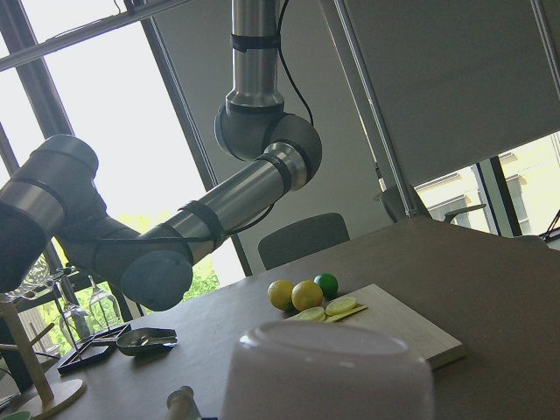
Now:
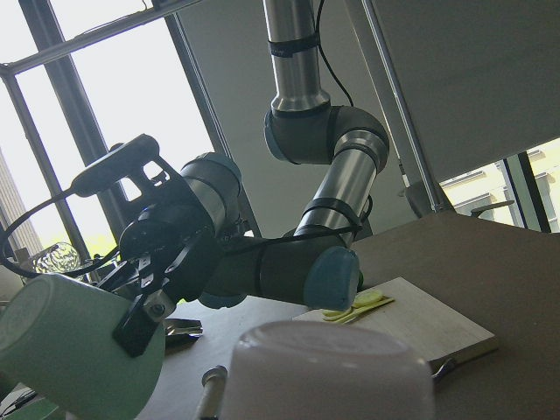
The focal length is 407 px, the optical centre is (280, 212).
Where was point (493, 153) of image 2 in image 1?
[465, 158]
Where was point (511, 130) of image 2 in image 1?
[483, 136]
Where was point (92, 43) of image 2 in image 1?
[64, 46]
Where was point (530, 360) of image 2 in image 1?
[495, 368]
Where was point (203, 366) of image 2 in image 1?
[176, 377]
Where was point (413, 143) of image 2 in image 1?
[387, 147]
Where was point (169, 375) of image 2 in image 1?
[142, 387]
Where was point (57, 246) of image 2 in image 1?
hidden
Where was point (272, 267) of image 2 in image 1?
moved
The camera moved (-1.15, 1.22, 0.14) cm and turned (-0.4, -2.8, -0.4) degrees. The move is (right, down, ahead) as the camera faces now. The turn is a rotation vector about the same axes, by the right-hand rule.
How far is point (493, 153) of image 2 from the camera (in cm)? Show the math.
In image 1: (465, 158)
Lens distortion: small
Corrected for the turn = (465, 158) rotated by (0.4, 2.8, 0.4) degrees = (490, 155)
Shift in x = 490 - 493 = -3 px, too small to triangulate
Depth by eye: about 253.6 cm
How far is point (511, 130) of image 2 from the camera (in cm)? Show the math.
In image 1: (483, 136)
Lens distortion: small
Corrected for the turn = (483, 136) rotated by (0.4, 2.8, 0.4) degrees = (509, 133)
Shift in y = 133 - 130 = 3 px, too small to triangulate
Depth by eye: about 251.4 cm
